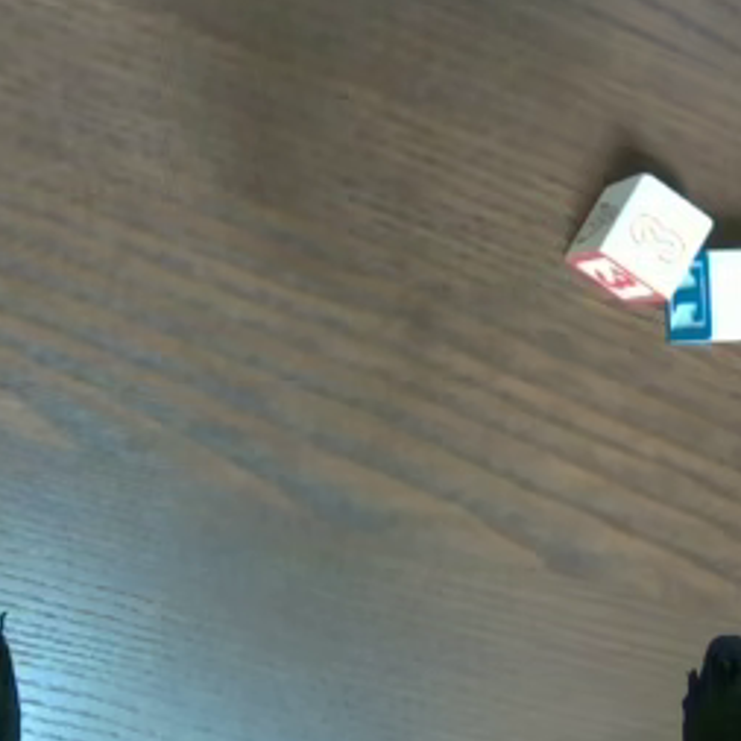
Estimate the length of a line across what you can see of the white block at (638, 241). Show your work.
Actual size ≈ 3.7 cm
Edge pixels: (607, 288), (672, 194)
Apparent size = √((672 − 607)² + (288 − 194)²) = 114 px
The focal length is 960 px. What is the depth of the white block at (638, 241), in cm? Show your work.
Distance = focal length × actual size / apparent size = 960 × 3.7 / 114 = 31.2 cm
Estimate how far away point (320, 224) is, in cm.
31.8
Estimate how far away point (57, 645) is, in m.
0.30
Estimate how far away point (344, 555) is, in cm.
31.7
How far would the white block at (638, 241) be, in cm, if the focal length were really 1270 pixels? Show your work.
Distance = focal length × actual size / apparent size = 1270 × 3.7 / 114 = 41.2 cm
